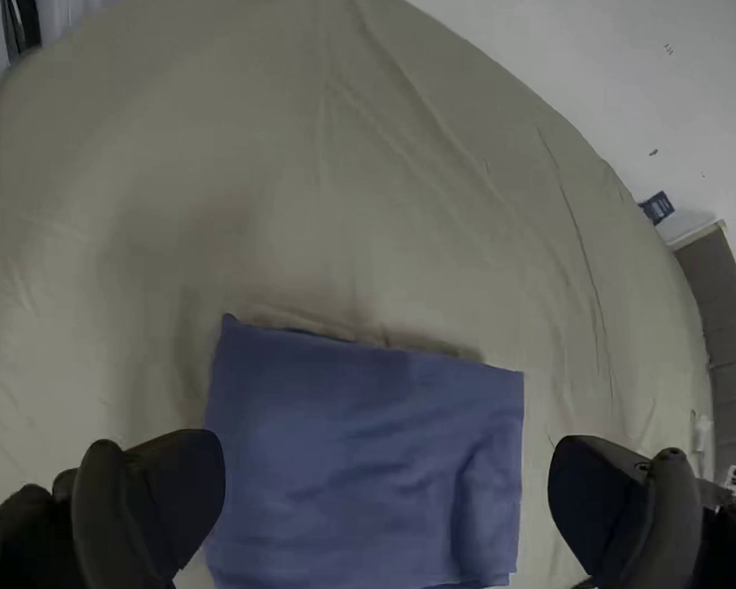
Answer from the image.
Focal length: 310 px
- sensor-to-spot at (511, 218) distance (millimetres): 346
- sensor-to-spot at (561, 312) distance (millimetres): 332
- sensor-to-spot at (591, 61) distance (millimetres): 603
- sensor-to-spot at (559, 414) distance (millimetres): 278
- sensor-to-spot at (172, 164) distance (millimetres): 197
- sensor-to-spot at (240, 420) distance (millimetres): 135
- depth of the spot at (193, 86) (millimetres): 222
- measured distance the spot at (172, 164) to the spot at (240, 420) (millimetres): 190
